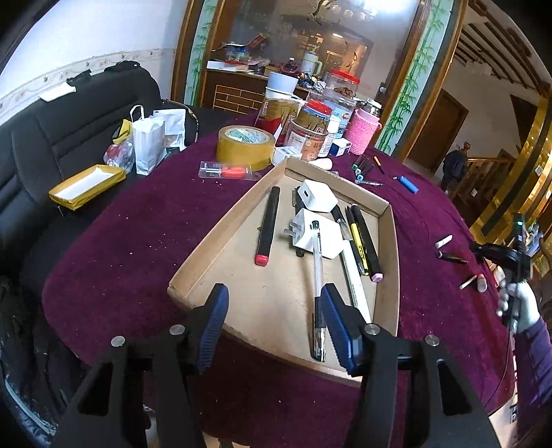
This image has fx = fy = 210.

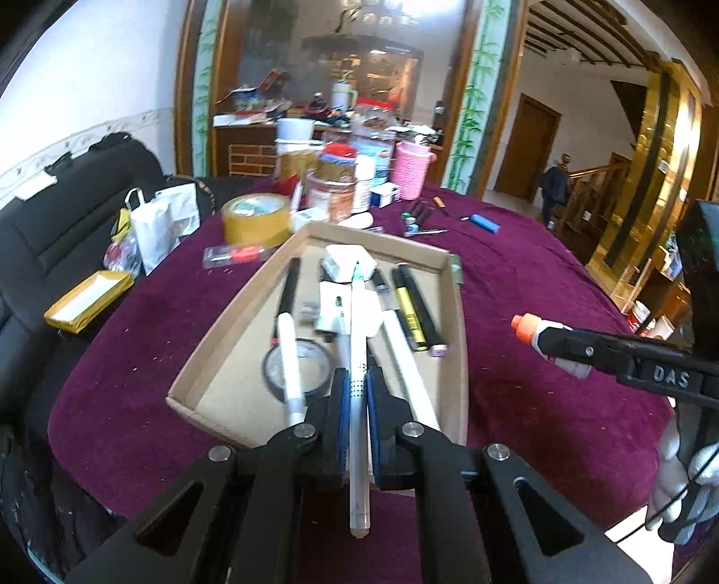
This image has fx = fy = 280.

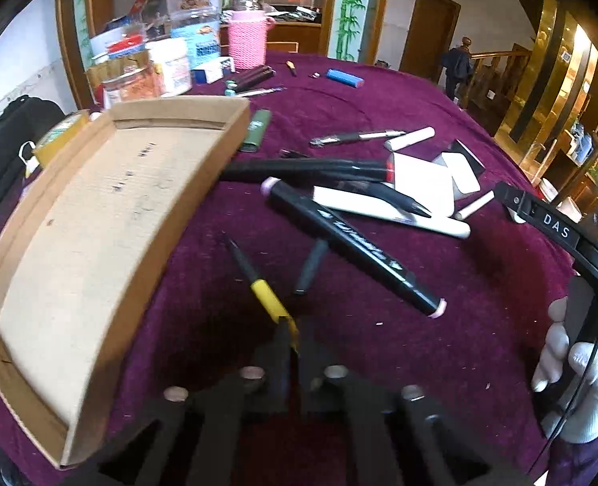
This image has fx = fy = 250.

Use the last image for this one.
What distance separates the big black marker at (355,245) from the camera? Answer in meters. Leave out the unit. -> 0.148
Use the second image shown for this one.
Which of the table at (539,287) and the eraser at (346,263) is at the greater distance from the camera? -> table
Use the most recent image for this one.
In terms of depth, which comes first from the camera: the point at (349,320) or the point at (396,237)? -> point at (349,320)
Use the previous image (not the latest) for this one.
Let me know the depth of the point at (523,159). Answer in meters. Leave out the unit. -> 3.927
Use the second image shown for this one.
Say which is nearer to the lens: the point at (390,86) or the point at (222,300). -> point at (222,300)
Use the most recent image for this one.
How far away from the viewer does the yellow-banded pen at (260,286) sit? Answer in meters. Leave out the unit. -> 0.142
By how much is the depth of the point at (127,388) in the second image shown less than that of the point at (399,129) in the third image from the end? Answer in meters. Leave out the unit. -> 1.036
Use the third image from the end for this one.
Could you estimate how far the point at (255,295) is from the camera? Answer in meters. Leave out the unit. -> 0.207
